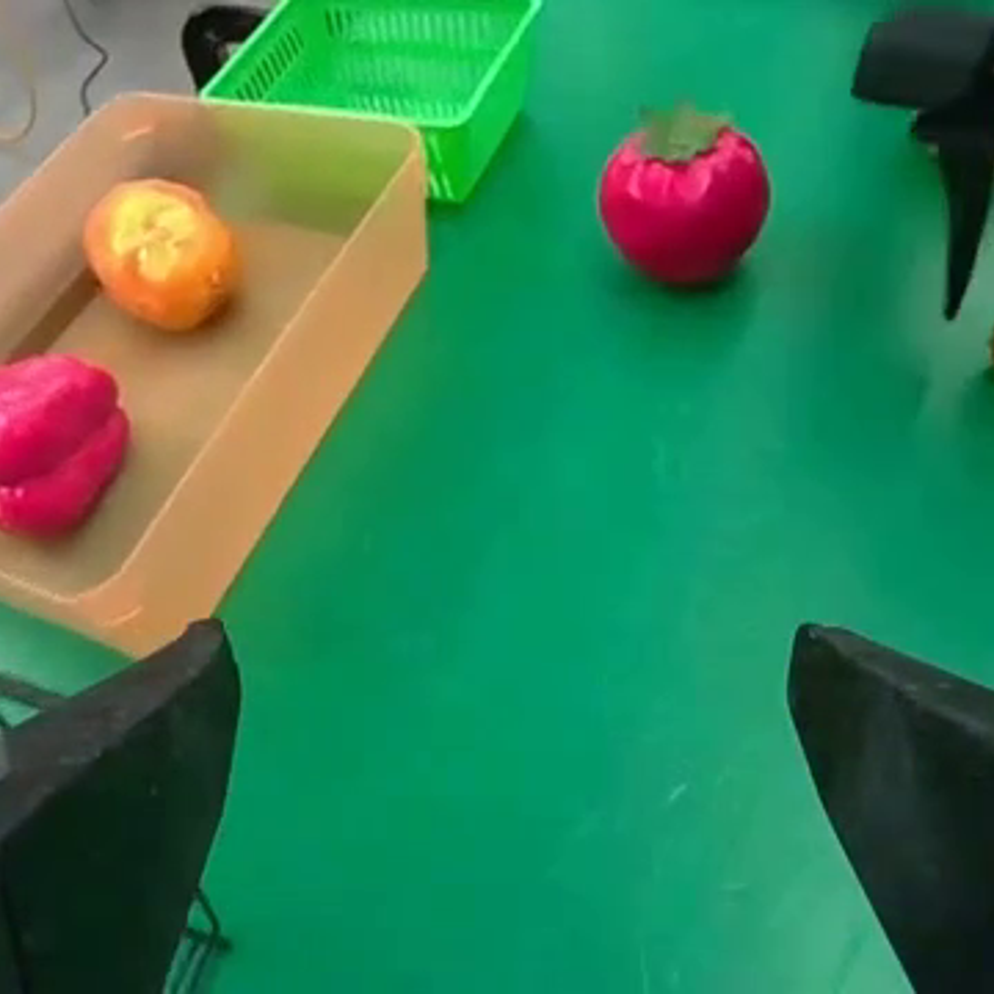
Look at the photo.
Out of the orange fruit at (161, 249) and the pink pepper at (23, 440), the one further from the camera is the orange fruit.
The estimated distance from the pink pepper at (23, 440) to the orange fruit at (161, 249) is 4 inches.
